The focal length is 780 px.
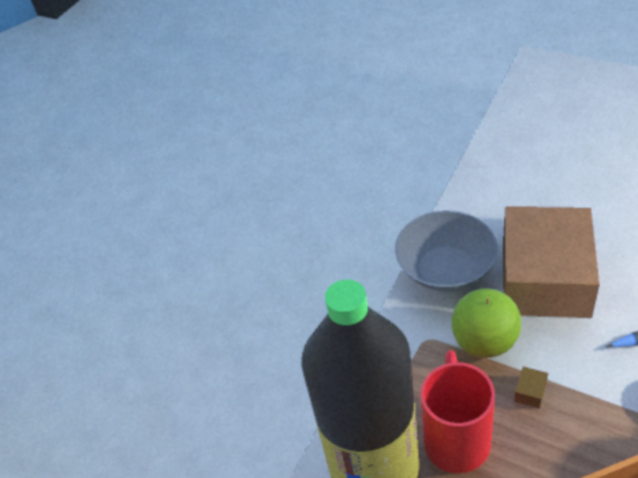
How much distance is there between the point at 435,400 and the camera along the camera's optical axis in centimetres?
79.2

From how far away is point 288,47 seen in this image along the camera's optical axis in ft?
9.207

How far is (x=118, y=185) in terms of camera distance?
7.906 ft

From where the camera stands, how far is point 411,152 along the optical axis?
7.698ft

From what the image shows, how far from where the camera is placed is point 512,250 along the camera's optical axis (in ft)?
2.930

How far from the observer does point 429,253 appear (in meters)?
0.986

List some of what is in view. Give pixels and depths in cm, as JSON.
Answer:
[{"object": "bowl", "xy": [446, 250], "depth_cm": 98.6}, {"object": "box", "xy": [551, 261], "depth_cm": 87.4}]

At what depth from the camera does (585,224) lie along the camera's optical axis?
2.971 ft

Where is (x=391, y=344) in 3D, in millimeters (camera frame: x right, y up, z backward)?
(56, -81, -593)

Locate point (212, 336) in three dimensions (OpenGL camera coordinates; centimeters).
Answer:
(-26.5, -24.5, -197.0)

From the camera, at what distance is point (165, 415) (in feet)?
6.004
